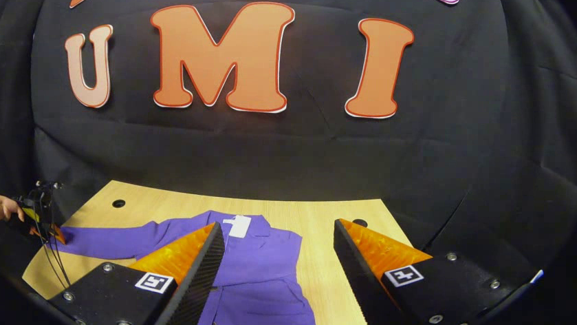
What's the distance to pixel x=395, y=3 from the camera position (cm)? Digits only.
36.6
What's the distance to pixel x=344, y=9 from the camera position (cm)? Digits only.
38.3
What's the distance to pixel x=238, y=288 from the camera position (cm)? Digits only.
40.9
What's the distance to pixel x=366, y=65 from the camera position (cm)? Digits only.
47.3
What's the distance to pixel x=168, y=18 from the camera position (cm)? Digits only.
36.3
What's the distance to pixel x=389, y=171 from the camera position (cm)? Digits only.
72.0
